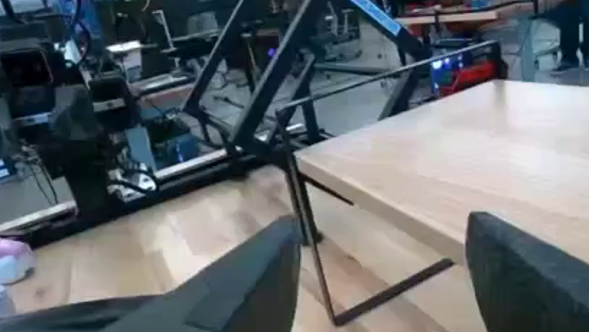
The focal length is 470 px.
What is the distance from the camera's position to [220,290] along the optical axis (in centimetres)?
7.0

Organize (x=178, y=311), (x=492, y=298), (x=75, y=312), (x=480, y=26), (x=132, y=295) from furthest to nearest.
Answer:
(x=480, y=26) > (x=132, y=295) > (x=75, y=312) > (x=492, y=298) > (x=178, y=311)

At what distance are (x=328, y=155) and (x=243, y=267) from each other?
11.48 inches

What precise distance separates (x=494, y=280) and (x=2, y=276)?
62.3 centimetres

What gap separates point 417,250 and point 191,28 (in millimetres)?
3071

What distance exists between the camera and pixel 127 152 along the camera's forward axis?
723 mm

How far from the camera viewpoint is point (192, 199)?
70.7cm

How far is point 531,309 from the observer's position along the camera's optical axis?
74 millimetres

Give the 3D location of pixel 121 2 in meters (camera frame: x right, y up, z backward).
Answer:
(-1.074, 1.035, -3.074)

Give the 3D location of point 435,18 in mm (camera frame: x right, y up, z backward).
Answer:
(934, 979, -2996)

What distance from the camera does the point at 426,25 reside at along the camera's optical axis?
3.177 meters

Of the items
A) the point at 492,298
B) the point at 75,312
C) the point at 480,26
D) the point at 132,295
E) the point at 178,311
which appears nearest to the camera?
the point at 178,311

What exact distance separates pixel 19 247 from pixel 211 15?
2883 mm

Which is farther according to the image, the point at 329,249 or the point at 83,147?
the point at 83,147

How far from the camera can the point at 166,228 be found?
62.7cm

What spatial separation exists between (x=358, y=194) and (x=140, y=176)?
1.671ft

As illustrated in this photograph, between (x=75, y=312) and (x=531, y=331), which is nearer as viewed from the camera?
(x=531, y=331)

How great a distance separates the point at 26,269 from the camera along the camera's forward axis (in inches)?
23.29

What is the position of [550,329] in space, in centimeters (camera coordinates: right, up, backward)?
(4.0, -2.6, -6.9)

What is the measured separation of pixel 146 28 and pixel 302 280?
3.040m

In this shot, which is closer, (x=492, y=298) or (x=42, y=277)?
(x=492, y=298)

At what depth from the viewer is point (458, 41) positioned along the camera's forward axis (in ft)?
10.145

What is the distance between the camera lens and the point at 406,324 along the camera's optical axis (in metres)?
0.331
